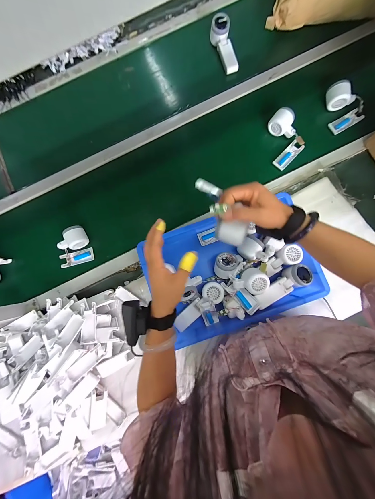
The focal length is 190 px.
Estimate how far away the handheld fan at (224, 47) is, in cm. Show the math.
Edges: (216, 13), (228, 75)
Physical span ≈ 21.1 cm
Apparent span = √((228 − 216)² + (75 − 13)²) = 63 px
Depth = focal length × physical span / apparent span = 190 × 21.1 / 63 = 63.6 cm
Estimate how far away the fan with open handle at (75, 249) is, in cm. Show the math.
Edges: (69, 226), (79, 264)
Physical span ≈ 12.0 cm
Apparent span = √((79 − 69)² + (264 − 226)²) = 39 px
Depth = focal length × physical span / apparent span = 190 × 12.0 / 39 = 58.5 cm
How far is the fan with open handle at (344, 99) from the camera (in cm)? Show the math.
Edges: (342, 80), (342, 132)
Physical span ≈ 15.9 cm
Apparent span = 132 − 80 = 52 px
Depth = focal length × physical span / apparent span = 190 × 15.9 / 52 = 58.1 cm
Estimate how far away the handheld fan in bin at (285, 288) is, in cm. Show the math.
Edges: (256, 299), (310, 270)
Physical span ≈ 16.3 cm
Apparent span = √((310 − 256)² + (299 − 270)²) = 61 px
Depth = focal length × physical span / apparent span = 190 × 16.3 / 61 = 50.8 cm
